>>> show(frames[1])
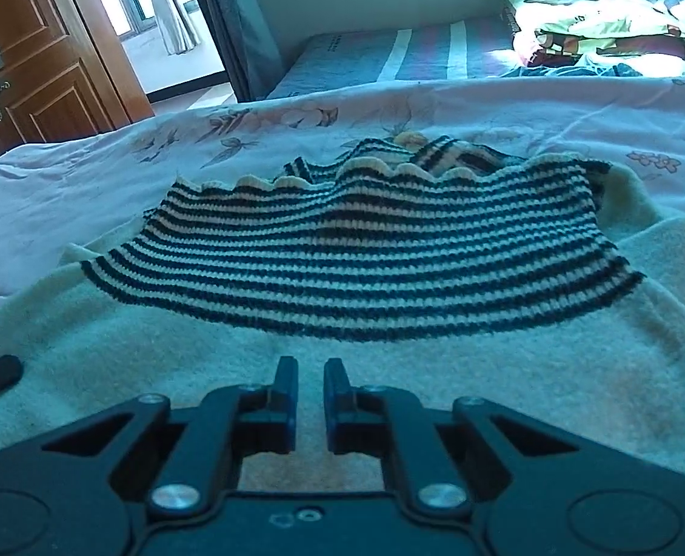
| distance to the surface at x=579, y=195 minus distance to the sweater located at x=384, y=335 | 1.3 inches. |
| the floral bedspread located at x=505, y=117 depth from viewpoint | 13.3 inches. |
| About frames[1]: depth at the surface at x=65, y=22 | 69.8 inches. |
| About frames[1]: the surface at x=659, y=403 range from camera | 5.6 inches. |
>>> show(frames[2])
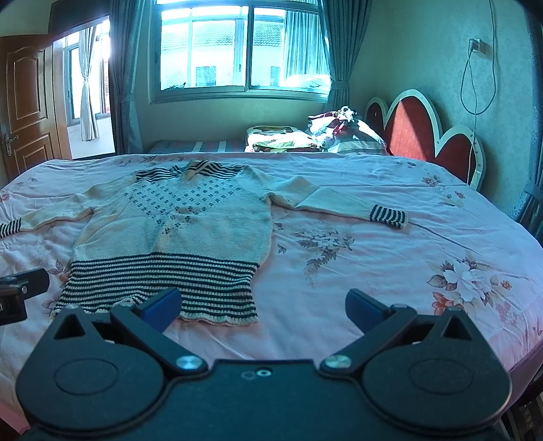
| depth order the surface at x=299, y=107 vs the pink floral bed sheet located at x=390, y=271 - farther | The surface at x=299, y=107. |
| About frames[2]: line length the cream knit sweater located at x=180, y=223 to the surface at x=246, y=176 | 10.8 inches. |
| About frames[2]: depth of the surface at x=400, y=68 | 61.8 inches. |
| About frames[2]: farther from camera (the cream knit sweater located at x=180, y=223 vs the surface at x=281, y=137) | The surface at x=281, y=137. |
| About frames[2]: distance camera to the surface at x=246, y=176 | 26.9 inches. |
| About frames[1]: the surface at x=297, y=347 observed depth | 7.9 inches. |
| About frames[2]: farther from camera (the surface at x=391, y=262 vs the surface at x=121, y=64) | The surface at x=121, y=64. |
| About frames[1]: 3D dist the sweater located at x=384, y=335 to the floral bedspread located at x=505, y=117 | 9.5 inches. |
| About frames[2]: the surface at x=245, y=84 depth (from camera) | 81.2 inches. |
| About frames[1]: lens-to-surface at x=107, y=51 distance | 82.1 inches. |
